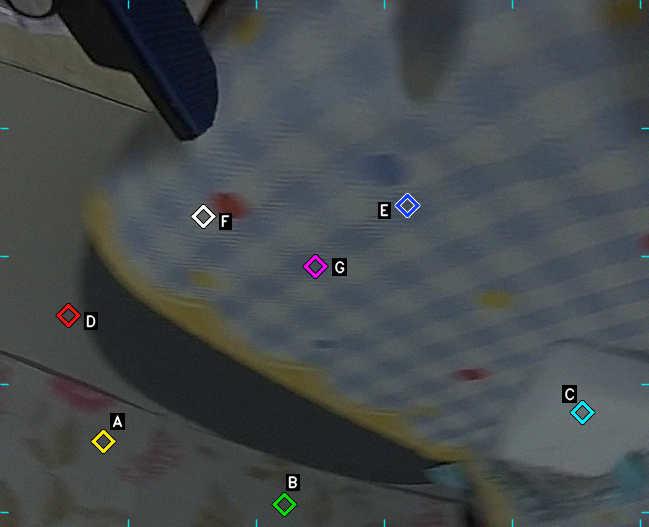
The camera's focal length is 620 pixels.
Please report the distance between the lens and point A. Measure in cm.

58.2 cm

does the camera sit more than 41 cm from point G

no

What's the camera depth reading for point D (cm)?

64.5 cm

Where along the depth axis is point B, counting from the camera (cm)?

60.2 cm

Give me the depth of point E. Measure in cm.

23.2 cm

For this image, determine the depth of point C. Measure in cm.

28.5 cm

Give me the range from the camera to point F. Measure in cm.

26.5 cm

